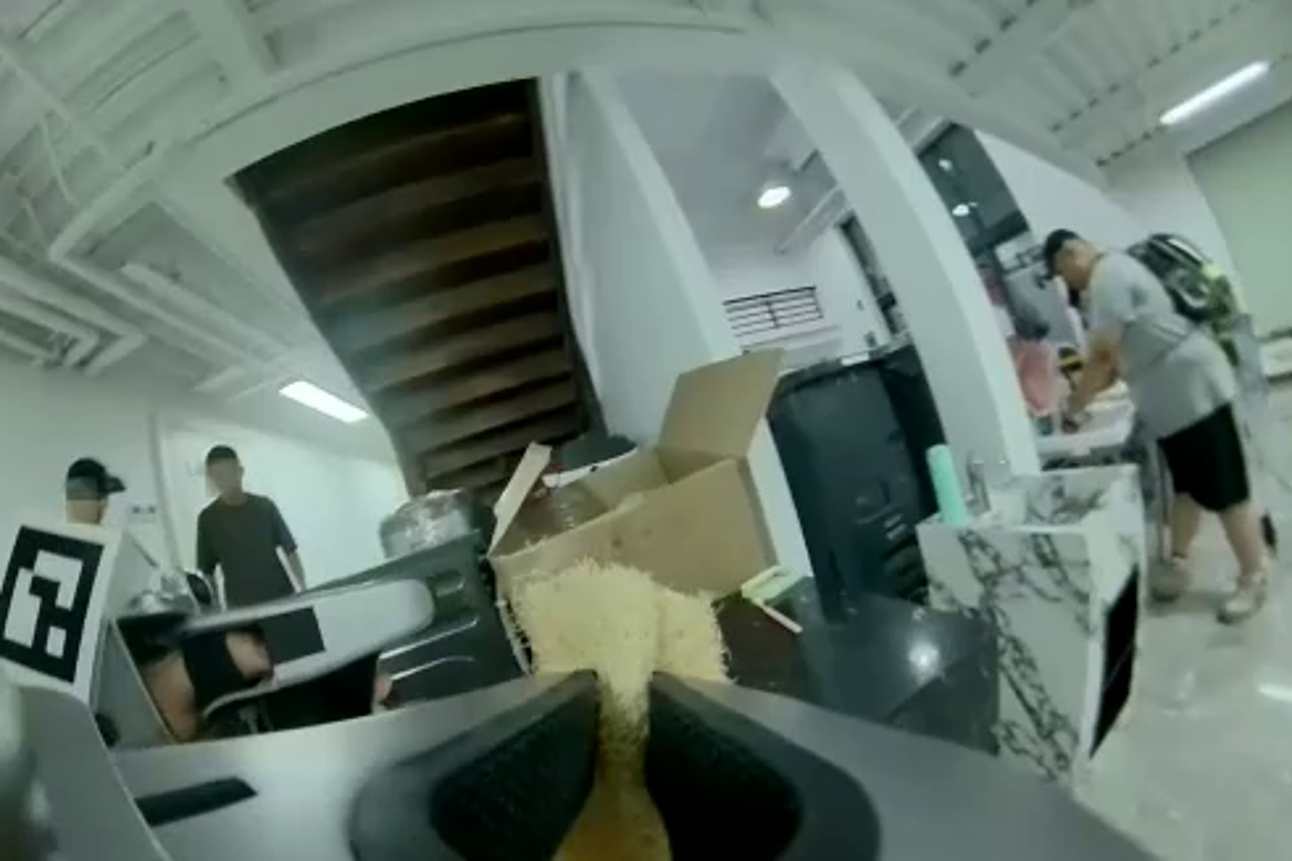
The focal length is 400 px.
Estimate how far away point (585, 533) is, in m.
0.75
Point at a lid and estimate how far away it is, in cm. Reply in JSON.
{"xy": [717, 406], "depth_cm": 94.6}
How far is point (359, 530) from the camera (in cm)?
311.7
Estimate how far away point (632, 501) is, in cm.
75.0
